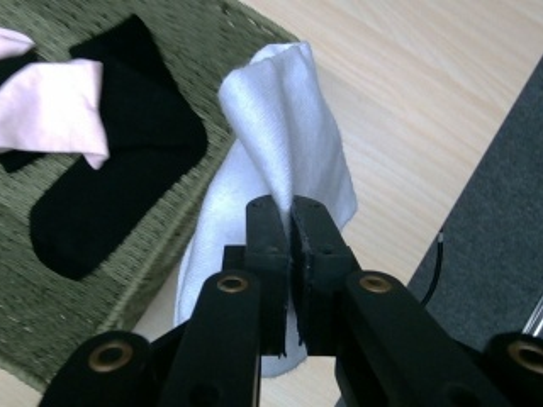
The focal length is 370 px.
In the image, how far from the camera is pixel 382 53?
0.359m

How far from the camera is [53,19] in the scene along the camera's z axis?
333 millimetres

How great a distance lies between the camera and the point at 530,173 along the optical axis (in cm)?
105.1

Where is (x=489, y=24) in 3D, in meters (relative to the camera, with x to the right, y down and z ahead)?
(0.212, -0.175, 0.369)

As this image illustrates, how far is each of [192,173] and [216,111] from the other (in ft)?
0.203

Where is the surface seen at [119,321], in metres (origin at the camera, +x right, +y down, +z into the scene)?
(-0.094, 0.073, 0.223)

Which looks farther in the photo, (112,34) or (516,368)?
(112,34)

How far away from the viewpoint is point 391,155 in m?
0.351

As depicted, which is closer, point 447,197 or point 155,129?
point 155,129

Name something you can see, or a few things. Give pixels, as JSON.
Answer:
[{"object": "white sock", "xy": [282, 119]}]

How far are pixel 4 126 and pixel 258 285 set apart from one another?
0.318 m

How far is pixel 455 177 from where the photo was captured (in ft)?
1.163

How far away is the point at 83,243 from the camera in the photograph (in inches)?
12.27

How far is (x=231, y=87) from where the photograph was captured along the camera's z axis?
110 millimetres

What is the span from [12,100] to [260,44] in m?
0.216

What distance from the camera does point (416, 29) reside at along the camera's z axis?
1.191 ft

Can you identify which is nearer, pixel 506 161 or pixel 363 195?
pixel 363 195

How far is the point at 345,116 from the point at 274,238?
28.8 centimetres
